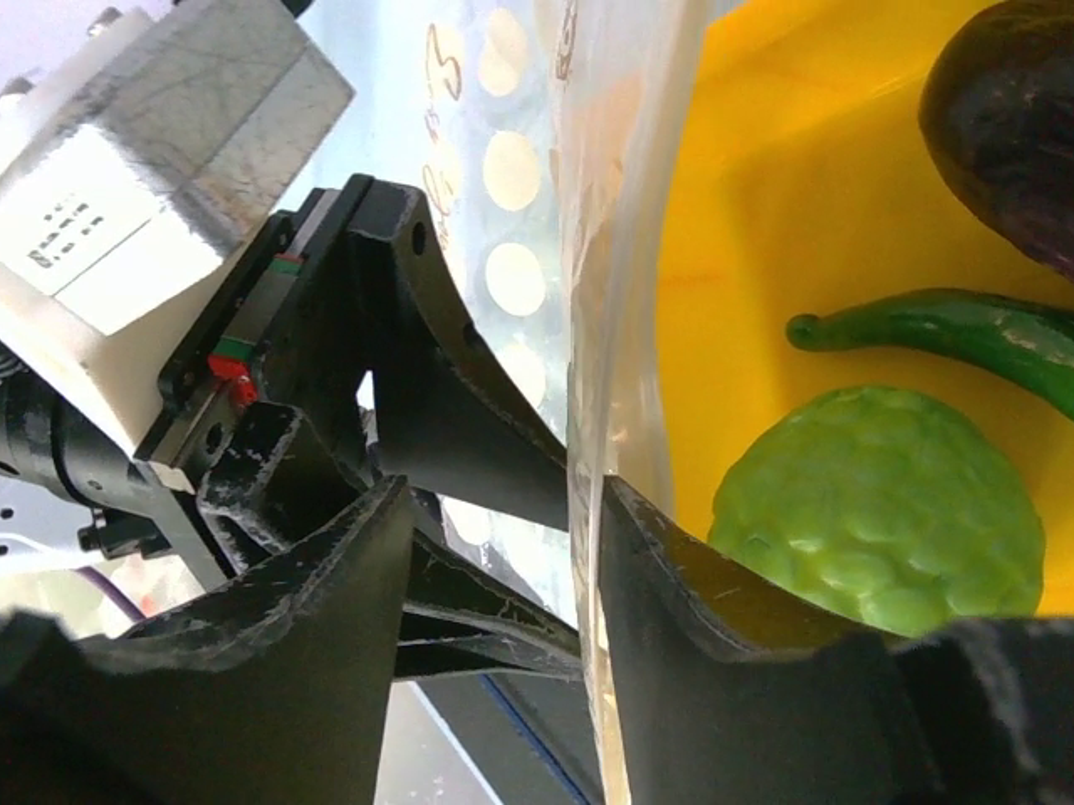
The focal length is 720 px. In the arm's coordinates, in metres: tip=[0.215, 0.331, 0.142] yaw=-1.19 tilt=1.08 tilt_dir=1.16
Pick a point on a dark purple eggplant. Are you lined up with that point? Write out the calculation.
Dark purple eggplant: at (1066, 88)
Spot straight below the gripper: (806, 414)
Offset right in the image ≈ 0.065 m
Offset up in the image ≈ 0.079 m
Image right, in the arm's axes = (cos(yaw), sin(yaw)) = (cos(-1.19), sin(-1.19)) = (0.372, -0.928)
Image up, in the arm's axes = (-sin(yaw), cos(yaw)) = (0.928, 0.372)
Move = offset right × image right + offset up × image up = 0.065 × (0.372, -0.928) + 0.079 × (0.928, 0.372) = (0.097, -0.031) m
Goal = tip + move = (0.215, 0.331) + (0.097, -0.031) = (0.312, 0.300) m
Length of the move = √(0.097² + (-0.031)²) = 0.102 m
Lined up (within 0.02 m)? 0.102 ≥ 0.02, so no
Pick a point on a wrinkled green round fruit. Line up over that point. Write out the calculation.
Wrinkled green round fruit: at (873, 507)
Spot straight below the gripper: (806, 414)
Offset right in the image ≈ 0.047 m
Offset up in the image ≈ -0.005 m
Image right, in the arm's axes = (cos(yaw), sin(yaw)) = (cos(-1.19), sin(-1.19)) = (0.372, -0.928)
Image up, in the arm's axes = (-sin(yaw), cos(yaw)) = (0.928, 0.372)
Move = offset right × image right + offset up × image up = 0.047 × (0.372, -0.928) + (-0.005) × (0.928, 0.372) = (0.013, -0.045) m
Goal = tip + move = (0.215, 0.331) + (0.013, -0.045) = (0.228, 0.286) m
Length of the move = √(0.013² + (-0.045)²) = 0.047 m
Lined up to begin with (within 0.02 m)? 0.047 ≥ 0.02, so no
